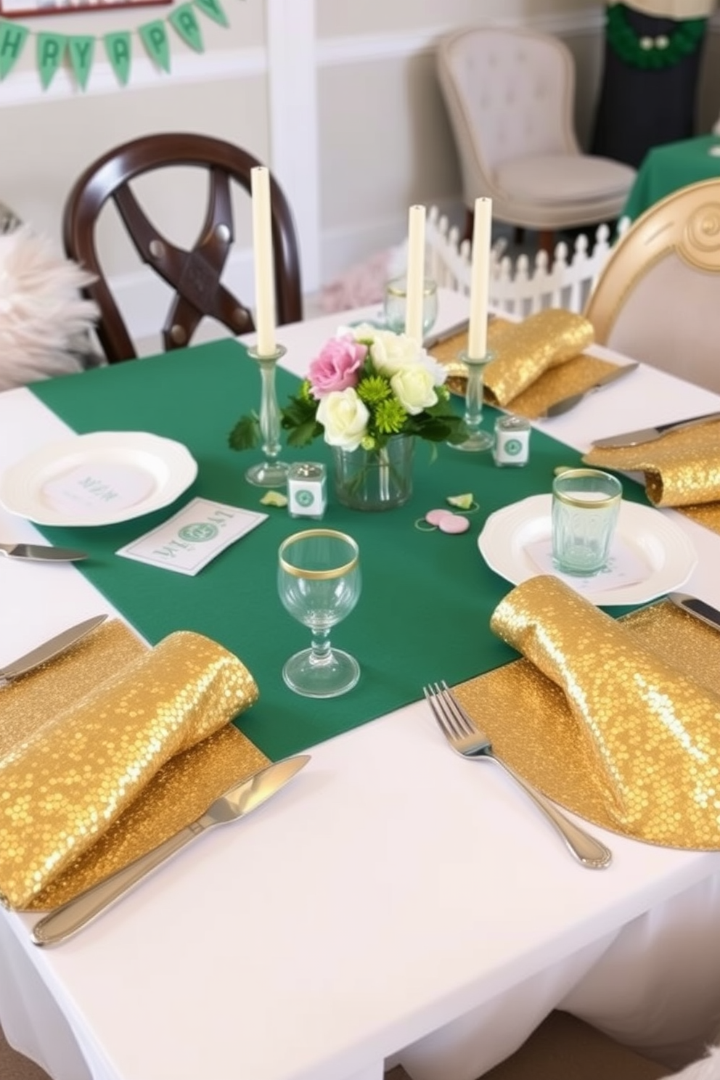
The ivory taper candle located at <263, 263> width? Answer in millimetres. The ivory taper candle located at <263, 263>: about 19 millimetres.
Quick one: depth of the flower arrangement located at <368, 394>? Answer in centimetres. The camera is 198.0 centimetres from the flower arrangement located at <368, 394>.
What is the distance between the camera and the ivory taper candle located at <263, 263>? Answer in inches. That's 82.6 inches.
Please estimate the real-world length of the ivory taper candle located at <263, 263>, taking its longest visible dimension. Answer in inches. It measures roughly 9.2 inches.
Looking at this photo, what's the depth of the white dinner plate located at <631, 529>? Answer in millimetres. Roughly 2047 millimetres.
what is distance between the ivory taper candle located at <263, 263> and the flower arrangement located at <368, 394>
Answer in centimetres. That's roughly 24.4 centimetres.
